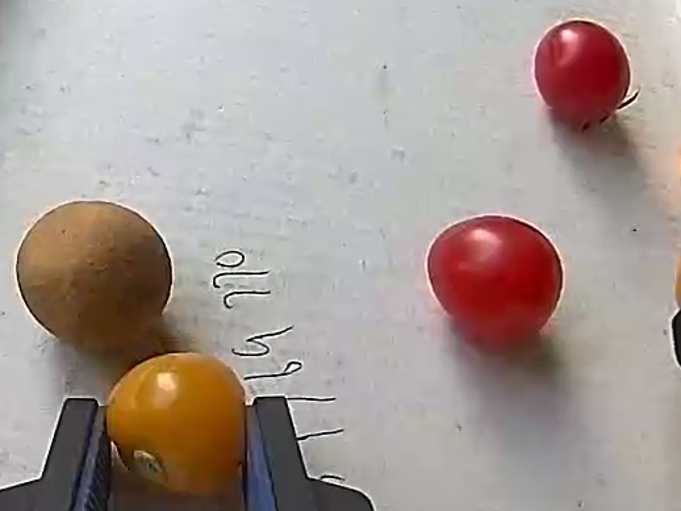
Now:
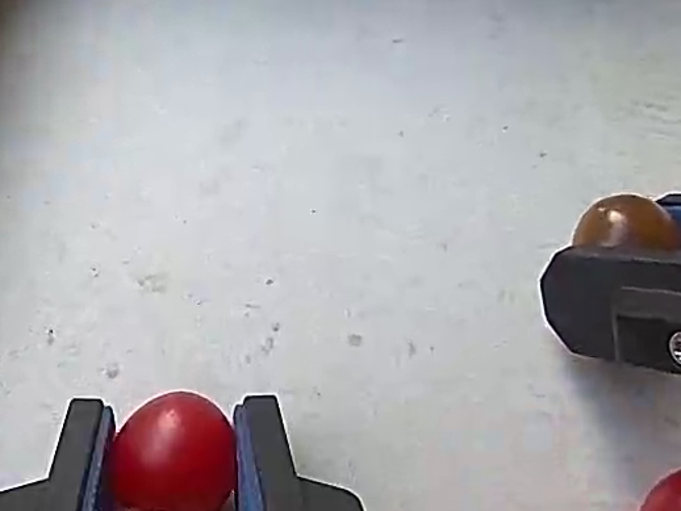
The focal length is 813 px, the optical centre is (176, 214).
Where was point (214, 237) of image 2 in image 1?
out of view
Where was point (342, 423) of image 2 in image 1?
[318, 11]
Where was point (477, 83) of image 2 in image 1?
out of view
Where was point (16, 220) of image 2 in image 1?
out of view
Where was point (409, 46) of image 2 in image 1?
out of view
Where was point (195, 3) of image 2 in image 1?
out of view
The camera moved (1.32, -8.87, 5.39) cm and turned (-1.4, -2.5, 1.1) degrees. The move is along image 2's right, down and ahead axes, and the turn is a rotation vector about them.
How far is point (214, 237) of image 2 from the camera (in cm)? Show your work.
Match in image 1: out of view, so can't triangulate
Estimated depth ≈ 15.1 cm
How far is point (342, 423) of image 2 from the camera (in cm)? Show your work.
Match in image 1: (318, 11)
Lens distortion: too large to triangulate
Estimated depth ≈ 13.1 cm
